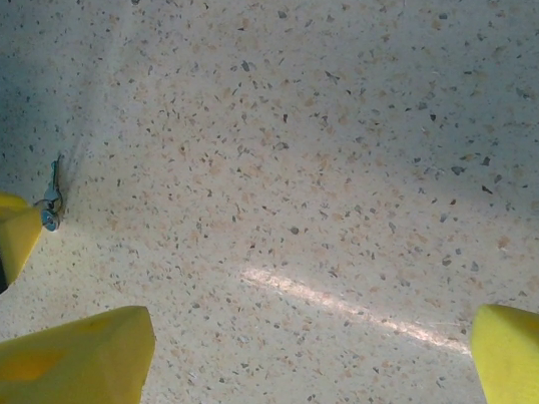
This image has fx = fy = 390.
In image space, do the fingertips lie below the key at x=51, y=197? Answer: Yes.
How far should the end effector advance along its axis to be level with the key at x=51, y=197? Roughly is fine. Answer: 13 centimeters.
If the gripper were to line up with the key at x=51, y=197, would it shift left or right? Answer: Left.
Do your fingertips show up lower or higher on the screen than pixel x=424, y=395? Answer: Higher.
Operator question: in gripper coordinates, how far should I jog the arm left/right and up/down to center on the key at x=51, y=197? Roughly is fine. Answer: Left by 15 centimeters, down by 4 centimeters.
